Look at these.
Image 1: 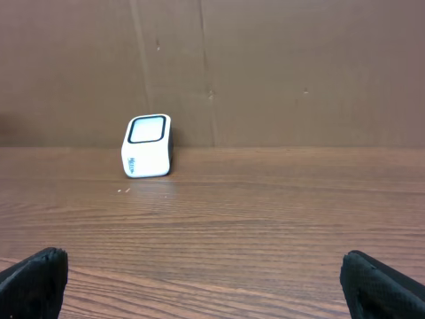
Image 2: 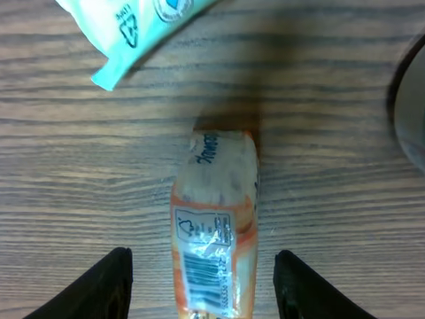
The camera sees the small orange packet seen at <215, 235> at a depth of 81 mm.
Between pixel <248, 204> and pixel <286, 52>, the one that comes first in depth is pixel <248, 204>.
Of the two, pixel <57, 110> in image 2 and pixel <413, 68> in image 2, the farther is pixel <57, 110> in image 2.
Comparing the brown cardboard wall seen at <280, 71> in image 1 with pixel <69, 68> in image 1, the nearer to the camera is the brown cardboard wall seen at <280, 71> in image 1.
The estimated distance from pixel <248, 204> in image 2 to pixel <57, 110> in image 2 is 96 mm.
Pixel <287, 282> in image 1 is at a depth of 307 mm.
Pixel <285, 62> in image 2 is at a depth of 109 mm.
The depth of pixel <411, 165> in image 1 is 495 mm.
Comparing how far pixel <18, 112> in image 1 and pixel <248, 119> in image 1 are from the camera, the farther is pixel <18, 112> in image 1.
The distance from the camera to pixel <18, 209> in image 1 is 489 mm.
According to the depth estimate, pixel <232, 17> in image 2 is 104 mm from the camera.
